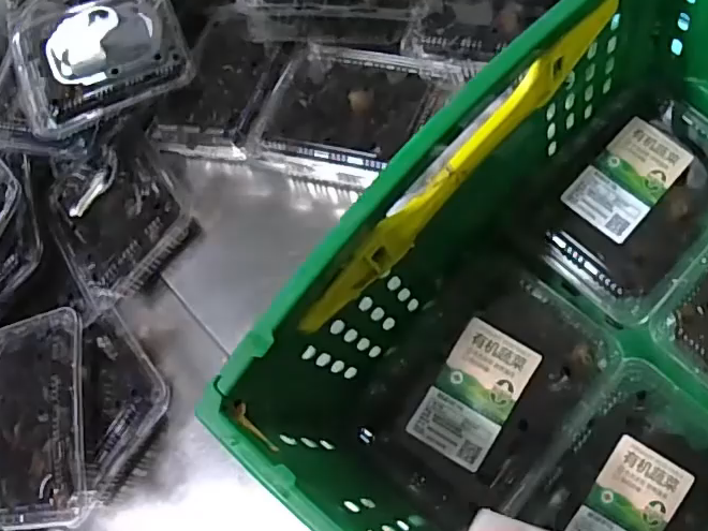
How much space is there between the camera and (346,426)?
0.451m

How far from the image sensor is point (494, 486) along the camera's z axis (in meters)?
0.414

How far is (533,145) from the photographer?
0.488m

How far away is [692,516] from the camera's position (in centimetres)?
37.5

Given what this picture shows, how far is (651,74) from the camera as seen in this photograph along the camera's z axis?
48.5 cm

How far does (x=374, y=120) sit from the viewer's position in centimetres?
57.8

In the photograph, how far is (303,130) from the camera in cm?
58.6

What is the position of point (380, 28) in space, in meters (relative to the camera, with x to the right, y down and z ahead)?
(0.009, -0.222, 0.605)

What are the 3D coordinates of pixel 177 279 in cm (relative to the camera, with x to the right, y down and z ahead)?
(-17.9, 0.7, 64.3)

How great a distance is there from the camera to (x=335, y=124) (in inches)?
22.81

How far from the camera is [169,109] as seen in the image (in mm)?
674

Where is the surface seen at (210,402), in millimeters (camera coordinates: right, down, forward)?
(-74, 63, 319)
